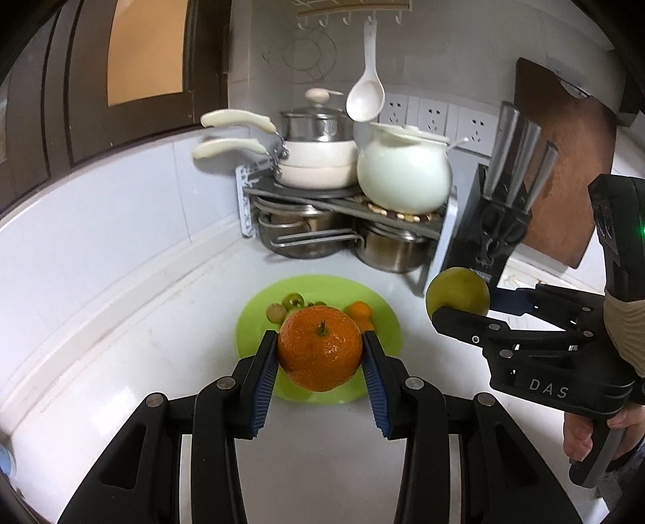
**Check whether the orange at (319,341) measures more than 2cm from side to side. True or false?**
true

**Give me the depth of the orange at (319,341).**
9.7cm.

